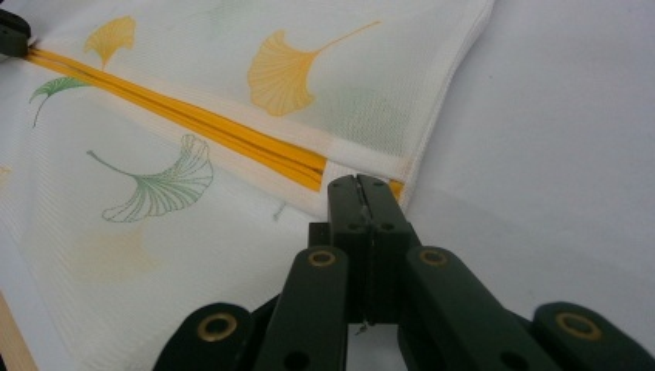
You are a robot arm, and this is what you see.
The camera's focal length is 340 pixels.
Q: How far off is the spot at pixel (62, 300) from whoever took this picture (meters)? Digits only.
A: 0.141
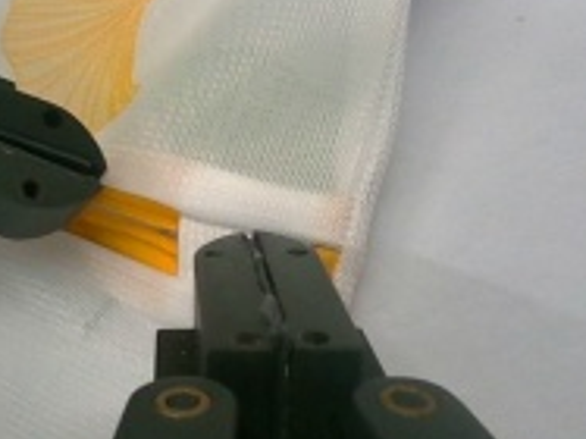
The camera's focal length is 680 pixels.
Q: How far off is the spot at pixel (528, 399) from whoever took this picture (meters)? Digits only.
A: 0.093
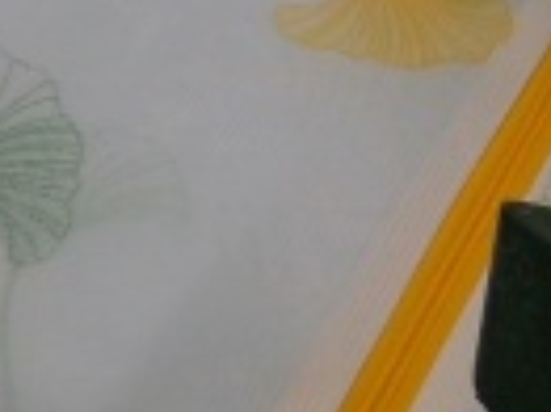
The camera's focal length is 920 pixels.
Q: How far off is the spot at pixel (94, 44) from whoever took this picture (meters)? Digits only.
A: 0.188
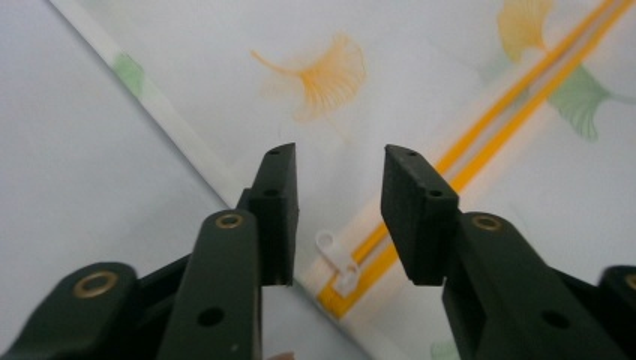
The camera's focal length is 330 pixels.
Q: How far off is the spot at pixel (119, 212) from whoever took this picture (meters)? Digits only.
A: 0.133
